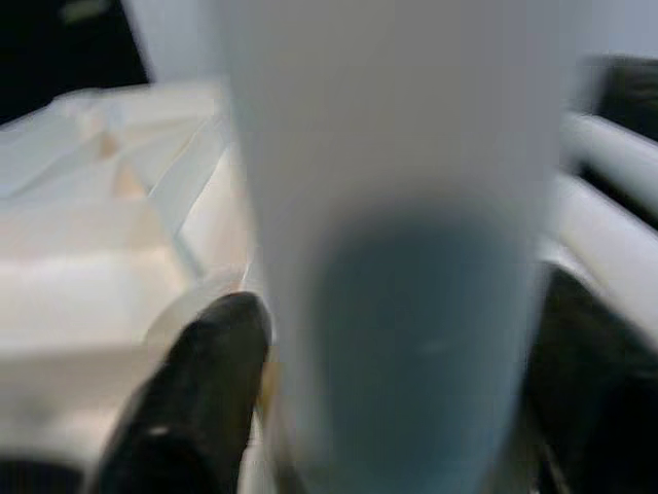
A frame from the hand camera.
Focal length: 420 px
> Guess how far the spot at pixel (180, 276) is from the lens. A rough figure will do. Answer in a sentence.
Measured from the camera, the spot at pixel (180, 276) is 23cm away.
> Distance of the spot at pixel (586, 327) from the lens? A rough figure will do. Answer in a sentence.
Seen from the camera, the spot at pixel (586, 327) lies at a depth of 6cm.
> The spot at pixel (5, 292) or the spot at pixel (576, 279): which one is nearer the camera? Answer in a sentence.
Comparing the spot at pixel (5, 292) and the spot at pixel (576, 279), the smaller distance from the camera belongs to the spot at pixel (576, 279).
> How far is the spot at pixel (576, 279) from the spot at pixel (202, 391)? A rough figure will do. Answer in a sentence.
The spot at pixel (202, 391) lies at a distance from the spot at pixel (576, 279) of about 6cm.
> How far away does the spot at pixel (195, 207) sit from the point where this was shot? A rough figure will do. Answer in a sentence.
The range from the camera to the spot at pixel (195, 207) is 30cm.
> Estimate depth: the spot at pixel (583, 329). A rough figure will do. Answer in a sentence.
The spot at pixel (583, 329) sits 6cm from the camera.
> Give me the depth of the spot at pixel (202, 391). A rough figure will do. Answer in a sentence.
The picture puts the spot at pixel (202, 391) at a depth of 6cm.
